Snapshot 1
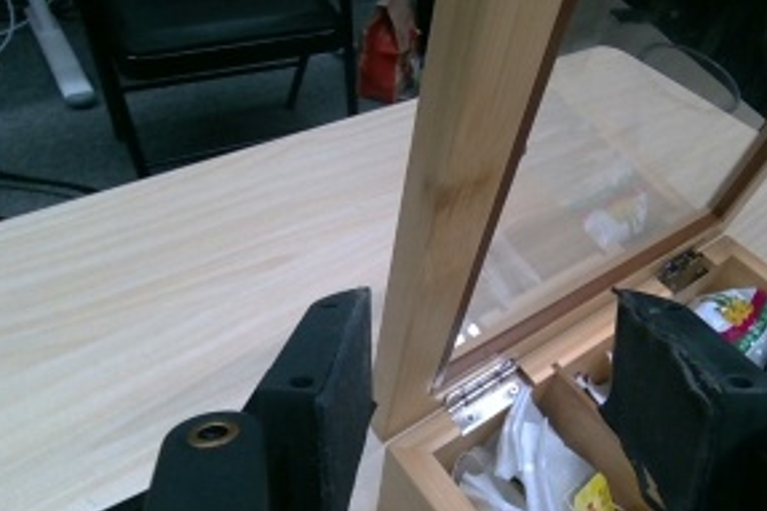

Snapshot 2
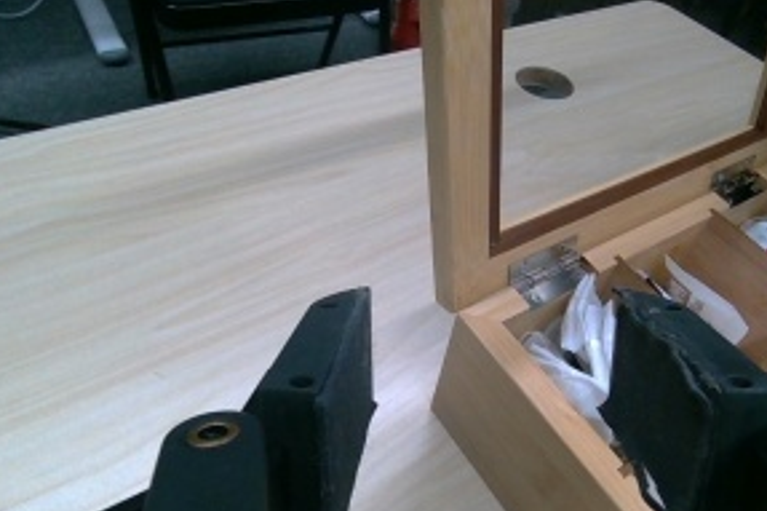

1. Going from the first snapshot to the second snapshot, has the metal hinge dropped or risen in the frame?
Risen
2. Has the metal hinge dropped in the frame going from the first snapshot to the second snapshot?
No
